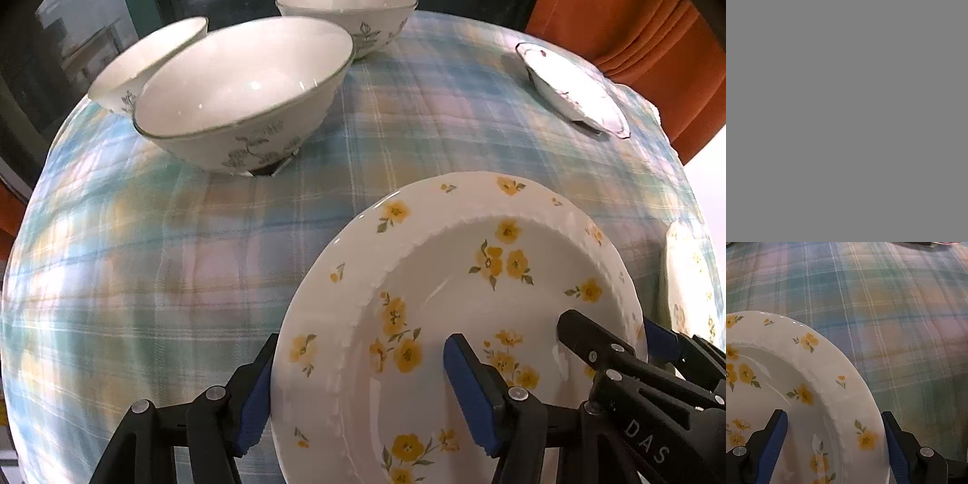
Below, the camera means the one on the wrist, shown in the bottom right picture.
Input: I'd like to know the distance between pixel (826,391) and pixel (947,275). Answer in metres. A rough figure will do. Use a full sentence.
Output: The distance of pixel (826,391) from pixel (947,275) is about 0.20 m.
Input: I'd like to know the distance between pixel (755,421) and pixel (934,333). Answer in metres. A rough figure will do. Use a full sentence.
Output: The distance of pixel (755,421) from pixel (934,333) is about 0.16 m.
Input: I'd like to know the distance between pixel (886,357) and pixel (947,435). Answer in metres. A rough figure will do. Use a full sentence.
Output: The distance of pixel (886,357) from pixel (947,435) is about 0.08 m.
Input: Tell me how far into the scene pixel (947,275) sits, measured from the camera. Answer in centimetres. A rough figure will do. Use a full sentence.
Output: The distance from the camera to pixel (947,275) is 19 cm.
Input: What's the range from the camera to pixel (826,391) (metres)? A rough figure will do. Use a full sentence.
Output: Looking through the camera, pixel (826,391) is about 0.10 m away.
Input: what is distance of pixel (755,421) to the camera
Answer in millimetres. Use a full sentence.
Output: The distance between the lens and pixel (755,421) is 115 mm.
